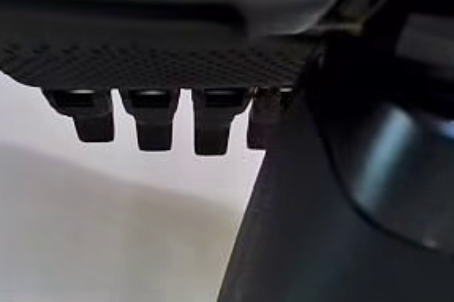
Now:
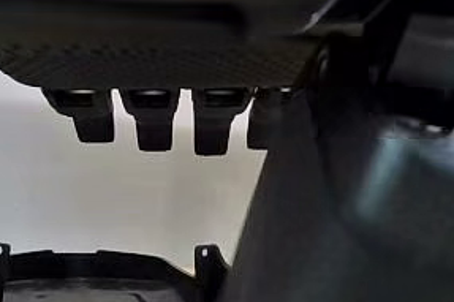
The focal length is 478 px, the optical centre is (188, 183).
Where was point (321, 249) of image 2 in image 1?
on the gripper
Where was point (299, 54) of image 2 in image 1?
on the gripper
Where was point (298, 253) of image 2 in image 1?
on the gripper
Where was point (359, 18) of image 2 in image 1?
on the gripper
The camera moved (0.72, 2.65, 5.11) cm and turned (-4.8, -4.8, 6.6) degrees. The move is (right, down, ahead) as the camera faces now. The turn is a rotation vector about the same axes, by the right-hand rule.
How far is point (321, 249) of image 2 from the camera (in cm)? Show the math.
Same point in image 1: it moves with the camera, so can't triangulate
Depth: about 6.3 cm
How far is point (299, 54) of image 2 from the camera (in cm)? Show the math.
Same point in image 1: it moves with the camera, so can't triangulate
Depth: about 7.5 cm
